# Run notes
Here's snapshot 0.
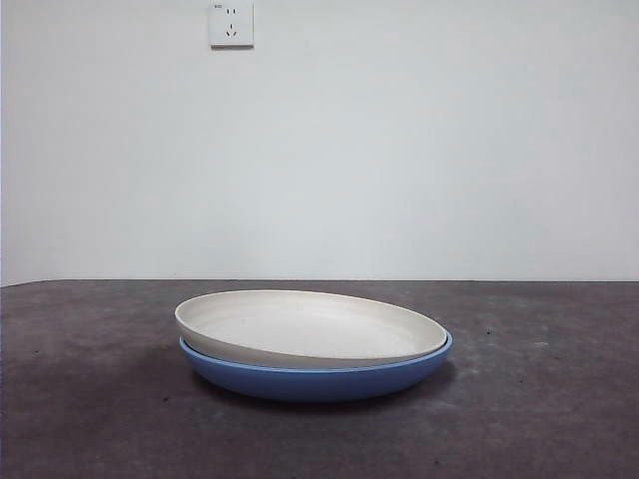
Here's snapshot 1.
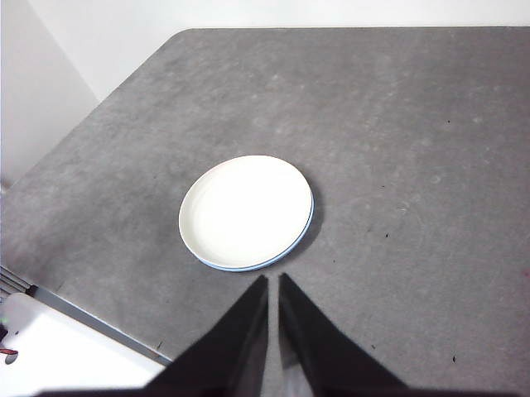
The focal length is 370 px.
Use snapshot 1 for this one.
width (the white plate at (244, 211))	20 centimeters
